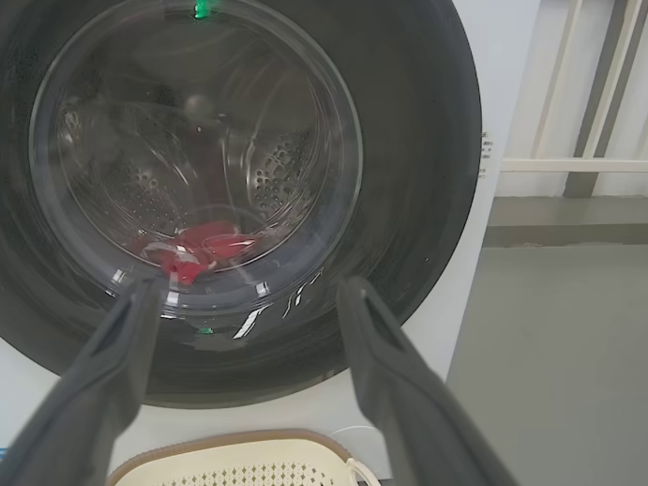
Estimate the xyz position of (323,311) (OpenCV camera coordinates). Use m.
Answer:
(-0.002, 0.071, 0.474)

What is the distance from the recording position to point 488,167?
0.49 metres

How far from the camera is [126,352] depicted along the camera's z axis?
0.261ft

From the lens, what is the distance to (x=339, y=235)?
1.583ft

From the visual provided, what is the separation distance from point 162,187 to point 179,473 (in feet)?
1.14

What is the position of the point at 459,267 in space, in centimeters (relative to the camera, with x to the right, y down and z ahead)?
(14.5, 2.9, 53.4)

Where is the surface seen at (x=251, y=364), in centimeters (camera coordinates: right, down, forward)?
(-7.6, 12.9, 47.6)

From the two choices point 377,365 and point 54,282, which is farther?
point 54,282

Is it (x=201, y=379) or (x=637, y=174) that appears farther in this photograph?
(x=637, y=174)

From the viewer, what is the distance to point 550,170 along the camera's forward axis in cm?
167.2

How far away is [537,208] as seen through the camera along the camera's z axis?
169.7cm

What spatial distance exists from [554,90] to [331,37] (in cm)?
137.3

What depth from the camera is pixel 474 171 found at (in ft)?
1.37

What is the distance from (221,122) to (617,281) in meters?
1.31

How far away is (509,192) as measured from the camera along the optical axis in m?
1.80

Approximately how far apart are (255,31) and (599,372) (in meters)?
0.96

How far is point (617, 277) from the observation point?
1.40 metres

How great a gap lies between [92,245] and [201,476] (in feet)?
1.04

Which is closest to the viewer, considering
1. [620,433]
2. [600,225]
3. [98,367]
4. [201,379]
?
[98,367]

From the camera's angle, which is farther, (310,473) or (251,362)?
(310,473)

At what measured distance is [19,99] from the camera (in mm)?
352

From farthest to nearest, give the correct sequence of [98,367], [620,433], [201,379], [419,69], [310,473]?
1. [620,433]
2. [310,473]
3. [201,379]
4. [419,69]
5. [98,367]

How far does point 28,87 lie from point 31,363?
290 millimetres
